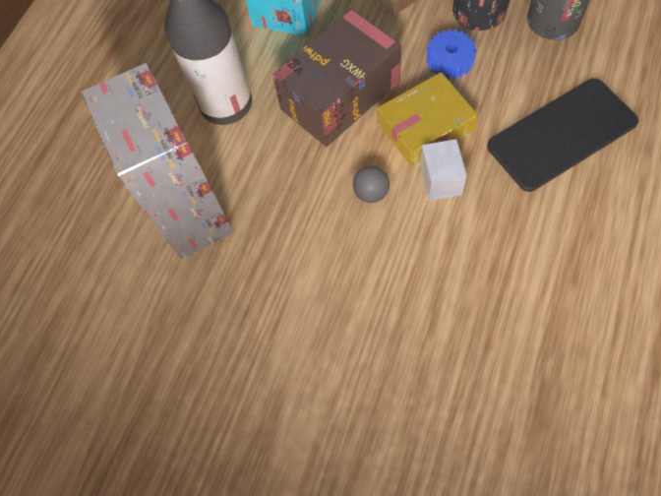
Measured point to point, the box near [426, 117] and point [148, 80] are 29.9 centimeters apart.
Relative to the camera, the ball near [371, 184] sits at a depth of 66.9 centimeters.
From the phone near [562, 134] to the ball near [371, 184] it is 22.6 centimeters.
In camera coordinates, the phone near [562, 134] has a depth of 70.9 centimeters.
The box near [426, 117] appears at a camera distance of 70.6 centimeters.
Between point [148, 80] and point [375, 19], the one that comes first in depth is point [148, 80].
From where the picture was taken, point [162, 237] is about 70.5 centimeters away.
